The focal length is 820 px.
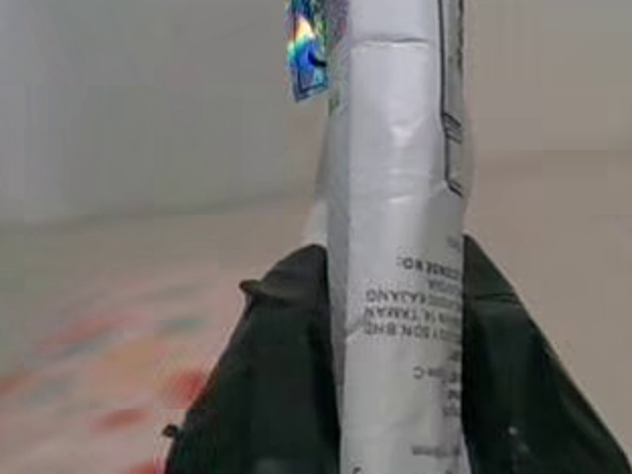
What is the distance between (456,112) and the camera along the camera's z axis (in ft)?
0.268

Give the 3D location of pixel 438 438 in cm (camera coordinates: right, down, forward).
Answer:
(1.1, 1.7, 7.3)

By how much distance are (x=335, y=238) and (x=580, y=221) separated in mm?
870

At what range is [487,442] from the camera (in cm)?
7.3

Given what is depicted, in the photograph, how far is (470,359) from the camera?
0.080 m

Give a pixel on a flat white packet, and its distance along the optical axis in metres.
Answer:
(398, 102), 0.080 metres

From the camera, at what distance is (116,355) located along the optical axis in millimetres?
602

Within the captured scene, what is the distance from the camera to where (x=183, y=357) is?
0.594 metres

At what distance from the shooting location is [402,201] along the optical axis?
3.03 inches

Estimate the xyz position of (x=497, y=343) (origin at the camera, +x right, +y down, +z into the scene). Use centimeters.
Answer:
(1.7, 1.0, 7.8)

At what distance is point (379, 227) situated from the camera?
0.077 m

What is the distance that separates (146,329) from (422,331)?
56.9cm

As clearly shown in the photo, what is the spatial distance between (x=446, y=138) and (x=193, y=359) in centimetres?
53.1

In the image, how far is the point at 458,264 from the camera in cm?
7.8
